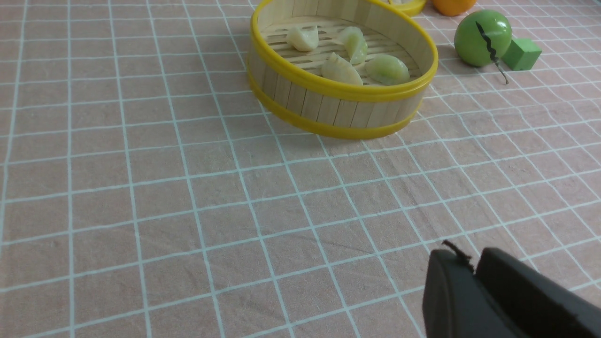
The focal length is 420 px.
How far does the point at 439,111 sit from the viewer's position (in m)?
0.565

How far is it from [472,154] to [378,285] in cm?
23.9

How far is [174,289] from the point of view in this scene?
0.324 m

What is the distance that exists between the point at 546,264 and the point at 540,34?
58.2 cm

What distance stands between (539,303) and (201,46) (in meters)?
0.538

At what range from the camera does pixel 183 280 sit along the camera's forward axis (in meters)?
0.331

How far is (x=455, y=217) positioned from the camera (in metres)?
0.436

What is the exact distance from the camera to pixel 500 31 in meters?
0.599

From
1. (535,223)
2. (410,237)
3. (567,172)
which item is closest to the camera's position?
(410,237)

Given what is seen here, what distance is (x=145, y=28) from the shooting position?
561 millimetres

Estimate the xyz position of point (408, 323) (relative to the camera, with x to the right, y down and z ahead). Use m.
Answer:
(0.085, 0.121, 0.344)

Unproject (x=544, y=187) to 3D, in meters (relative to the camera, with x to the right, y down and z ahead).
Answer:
(0.282, 0.015, 0.500)

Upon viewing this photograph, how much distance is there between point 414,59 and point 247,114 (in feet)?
0.762

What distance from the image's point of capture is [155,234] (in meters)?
0.353

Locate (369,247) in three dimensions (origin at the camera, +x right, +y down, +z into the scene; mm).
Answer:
(61, 67, 389)

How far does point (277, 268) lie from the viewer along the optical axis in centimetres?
35.4

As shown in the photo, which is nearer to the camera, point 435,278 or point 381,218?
point 435,278

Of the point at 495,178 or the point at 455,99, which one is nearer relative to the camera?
the point at 495,178

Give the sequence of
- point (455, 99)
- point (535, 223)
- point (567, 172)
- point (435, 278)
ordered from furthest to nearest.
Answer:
point (455, 99) → point (567, 172) → point (535, 223) → point (435, 278)

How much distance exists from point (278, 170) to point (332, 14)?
272 millimetres

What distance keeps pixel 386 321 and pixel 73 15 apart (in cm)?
52.8

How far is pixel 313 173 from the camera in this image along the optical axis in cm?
43.8

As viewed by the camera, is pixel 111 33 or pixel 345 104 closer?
pixel 345 104
